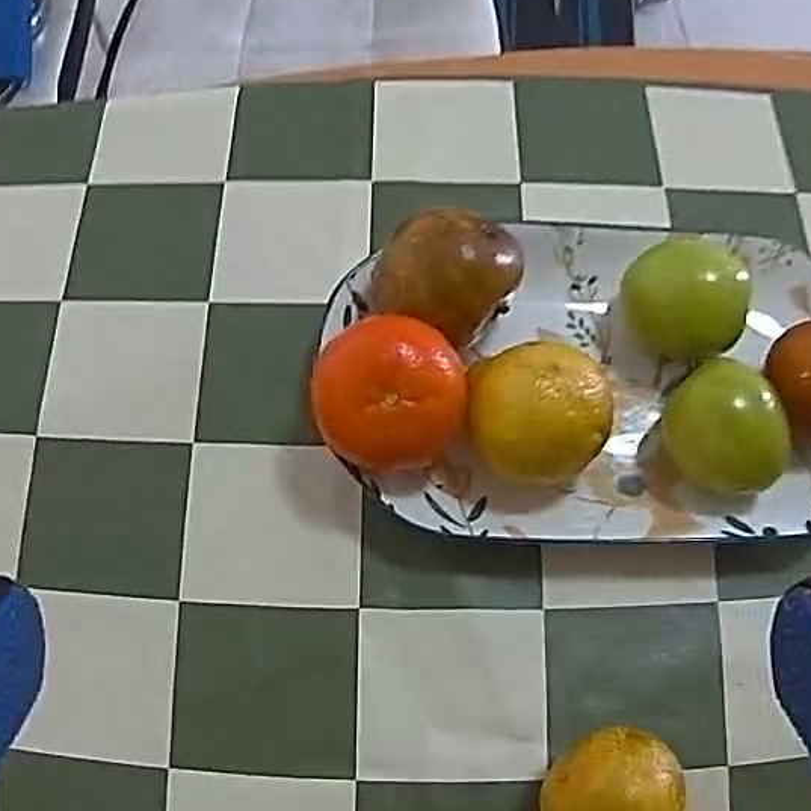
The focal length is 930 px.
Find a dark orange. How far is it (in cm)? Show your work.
Position in the image: (391, 397)
Endpoints: (309, 400), (466, 383)
Apparent size = sqrt((466 - 309)^2 + (400 - 383)^2) = 158 px
Real size: about 6.4 cm
Distance = focal length * real size / apparent size = 930 * 6.4 / 158 = 37.7 cm
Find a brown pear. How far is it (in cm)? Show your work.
Position in the image: (450, 268)
Endpoints: (385, 244), (507, 298)
Apparent size = sqrt((507 - 385)^2 + (298 - 244)^2) = 133 px
Real size: about 5.8 cm
Distance = focal length * real size / apparent size = 930 * 5.8 / 133 = 40.6 cm
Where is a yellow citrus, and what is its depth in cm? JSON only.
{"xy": [609, 799], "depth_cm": 30.4}
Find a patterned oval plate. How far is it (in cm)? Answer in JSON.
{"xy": [625, 500], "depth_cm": 40.4}
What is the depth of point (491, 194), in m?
0.501
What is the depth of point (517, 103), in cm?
53.1
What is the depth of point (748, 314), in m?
0.454
